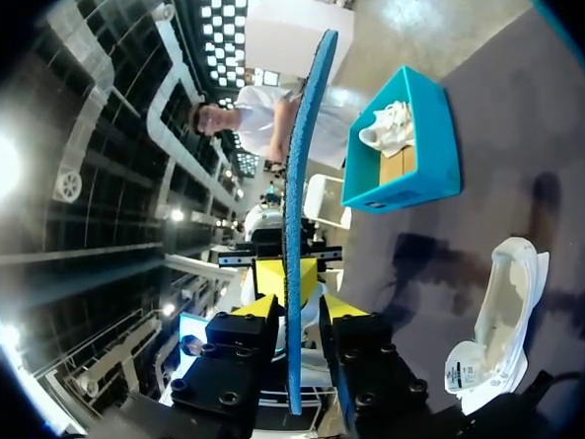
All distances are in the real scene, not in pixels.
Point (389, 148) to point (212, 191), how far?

23.3ft

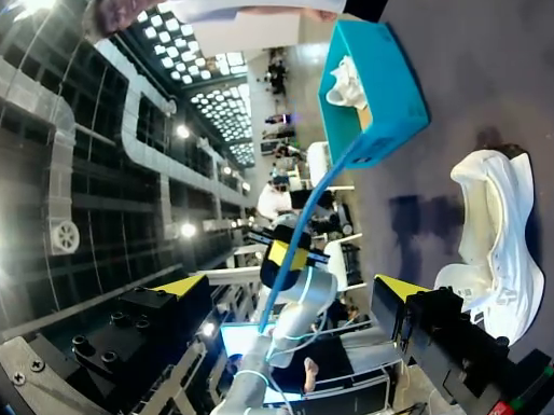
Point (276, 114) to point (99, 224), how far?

19.1ft

